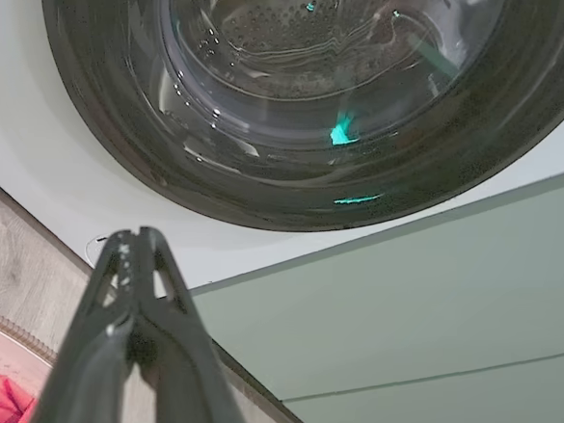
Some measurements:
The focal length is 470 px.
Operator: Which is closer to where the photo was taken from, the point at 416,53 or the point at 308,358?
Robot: The point at 416,53
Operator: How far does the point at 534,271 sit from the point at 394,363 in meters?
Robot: 0.309 m
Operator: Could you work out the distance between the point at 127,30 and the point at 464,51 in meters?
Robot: 0.308 m
